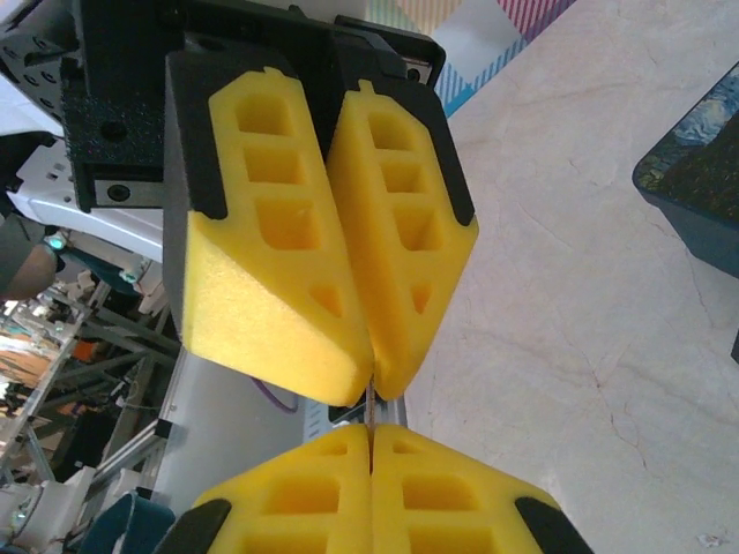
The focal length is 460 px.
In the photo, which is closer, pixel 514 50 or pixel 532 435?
pixel 532 435

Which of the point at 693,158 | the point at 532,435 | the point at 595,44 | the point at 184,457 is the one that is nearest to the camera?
the point at 693,158

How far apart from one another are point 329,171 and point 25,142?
39.6cm

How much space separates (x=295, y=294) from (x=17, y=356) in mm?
3887

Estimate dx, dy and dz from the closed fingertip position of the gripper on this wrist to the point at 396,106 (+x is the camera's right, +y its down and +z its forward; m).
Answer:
(0.006, -0.074, 0.010)

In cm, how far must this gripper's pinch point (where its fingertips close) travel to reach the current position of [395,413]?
31.0

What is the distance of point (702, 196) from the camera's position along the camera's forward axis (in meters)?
0.203

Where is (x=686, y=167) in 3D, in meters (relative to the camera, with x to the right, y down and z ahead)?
(0.155, -0.053, 0.215)

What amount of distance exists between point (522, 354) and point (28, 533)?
926 mm

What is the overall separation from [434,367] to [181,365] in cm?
70.8

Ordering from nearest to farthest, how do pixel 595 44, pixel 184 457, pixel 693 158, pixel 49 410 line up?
1. pixel 693 158
2. pixel 595 44
3. pixel 184 457
4. pixel 49 410

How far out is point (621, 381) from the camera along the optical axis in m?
0.262

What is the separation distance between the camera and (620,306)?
286 millimetres

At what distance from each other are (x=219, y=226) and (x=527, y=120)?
1.508 ft

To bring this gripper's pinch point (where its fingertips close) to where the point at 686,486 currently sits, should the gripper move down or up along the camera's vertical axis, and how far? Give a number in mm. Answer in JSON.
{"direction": "down", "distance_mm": 64}

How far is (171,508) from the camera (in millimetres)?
625

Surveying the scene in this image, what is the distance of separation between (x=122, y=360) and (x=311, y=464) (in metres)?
3.997

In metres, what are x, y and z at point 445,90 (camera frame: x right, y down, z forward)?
(0.113, -0.261, 0.628)

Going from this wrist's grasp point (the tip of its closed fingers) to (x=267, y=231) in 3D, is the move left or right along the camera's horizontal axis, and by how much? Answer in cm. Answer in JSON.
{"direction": "left", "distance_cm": 1.8}

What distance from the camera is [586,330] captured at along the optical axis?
0.295 m

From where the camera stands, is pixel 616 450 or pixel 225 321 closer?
pixel 225 321

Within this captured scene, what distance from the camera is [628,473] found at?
236 millimetres

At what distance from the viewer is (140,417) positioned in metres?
3.396

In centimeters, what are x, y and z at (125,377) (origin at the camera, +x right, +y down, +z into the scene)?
(-189.1, 78.7, 356.9)

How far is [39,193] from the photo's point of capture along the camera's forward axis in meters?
0.375

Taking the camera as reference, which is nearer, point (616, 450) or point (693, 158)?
point (693, 158)

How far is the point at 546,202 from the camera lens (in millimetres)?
382
